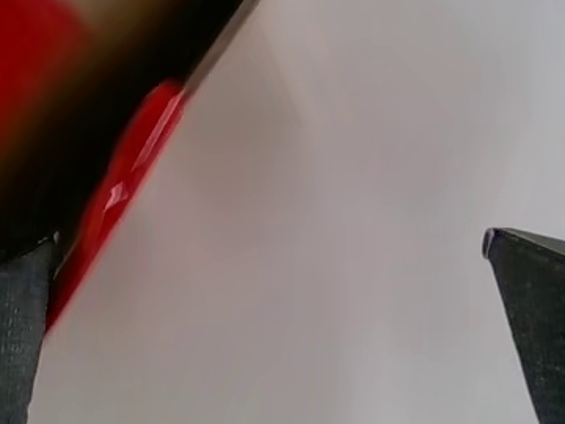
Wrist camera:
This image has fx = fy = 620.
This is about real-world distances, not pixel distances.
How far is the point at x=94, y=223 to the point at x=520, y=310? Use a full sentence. The distance of the point at x=94, y=223 from the point at x=520, y=310 is about 7 cm.
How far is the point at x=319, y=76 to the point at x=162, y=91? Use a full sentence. The distance of the point at x=319, y=76 from the point at x=162, y=91 is about 8 cm.
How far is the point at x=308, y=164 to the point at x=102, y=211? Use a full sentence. The distance of the point at x=308, y=164 from the point at x=102, y=211 is about 8 cm.
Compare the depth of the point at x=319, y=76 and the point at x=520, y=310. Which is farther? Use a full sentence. As for the point at x=319, y=76 and the point at x=520, y=310, the farther away is the point at x=319, y=76.
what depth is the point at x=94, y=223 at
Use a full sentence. From the viewpoint of this photo, the point at x=94, y=223 is 9 cm away.
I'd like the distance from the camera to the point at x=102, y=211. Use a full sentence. The distance between the lens and the point at x=102, y=211 is 9 cm.
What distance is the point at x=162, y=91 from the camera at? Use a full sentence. From the viewpoint of this photo, the point at x=162, y=91 is 9 cm away.
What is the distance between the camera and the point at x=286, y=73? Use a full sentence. Relative to the camera, the point at x=286, y=73 sits at a depth of 16 cm.
